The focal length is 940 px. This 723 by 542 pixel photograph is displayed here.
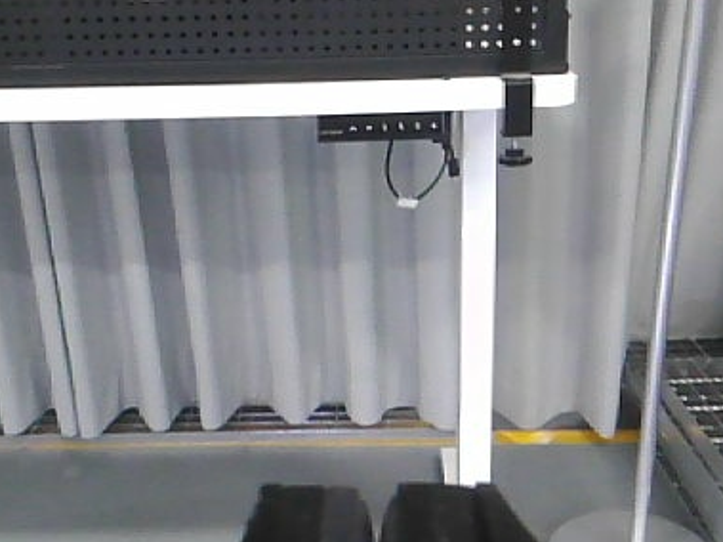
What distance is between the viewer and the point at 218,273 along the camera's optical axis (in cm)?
181.0

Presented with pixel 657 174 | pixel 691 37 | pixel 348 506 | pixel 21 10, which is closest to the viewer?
pixel 348 506

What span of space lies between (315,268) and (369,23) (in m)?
0.916

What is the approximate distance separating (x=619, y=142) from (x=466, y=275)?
22.33 inches

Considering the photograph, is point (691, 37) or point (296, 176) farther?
point (296, 176)

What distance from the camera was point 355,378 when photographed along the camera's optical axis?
6.139 feet

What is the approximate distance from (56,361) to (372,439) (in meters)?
0.634

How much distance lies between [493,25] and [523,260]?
87.0cm

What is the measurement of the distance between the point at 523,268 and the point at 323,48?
0.917 metres

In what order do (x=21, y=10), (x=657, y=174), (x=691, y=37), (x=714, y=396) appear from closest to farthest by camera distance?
1. (x=21, y=10)
2. (x=691, y=37)
3. (x=714, y=396)
4. (x=657, y=174)

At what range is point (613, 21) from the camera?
163.3cm

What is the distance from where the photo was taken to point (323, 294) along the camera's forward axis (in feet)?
6.072

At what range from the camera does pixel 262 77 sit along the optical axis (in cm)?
97.5

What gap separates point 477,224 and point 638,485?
50.6cm

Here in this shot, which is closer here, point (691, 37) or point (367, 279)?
point (691, 37)

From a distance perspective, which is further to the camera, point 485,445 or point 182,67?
point 485,445

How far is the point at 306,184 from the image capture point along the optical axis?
1760 millimetres

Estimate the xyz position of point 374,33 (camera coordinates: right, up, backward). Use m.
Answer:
(0.014, 0.238, -0.958)

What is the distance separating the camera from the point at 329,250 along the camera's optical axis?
5.923ft

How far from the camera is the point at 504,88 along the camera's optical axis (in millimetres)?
942

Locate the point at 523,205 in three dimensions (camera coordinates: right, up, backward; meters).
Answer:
(0.299, 0.121, -1.743)

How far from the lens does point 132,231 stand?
175.2 centimetres

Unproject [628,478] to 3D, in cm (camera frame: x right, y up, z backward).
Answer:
(50.3, -39.1, -176.3)
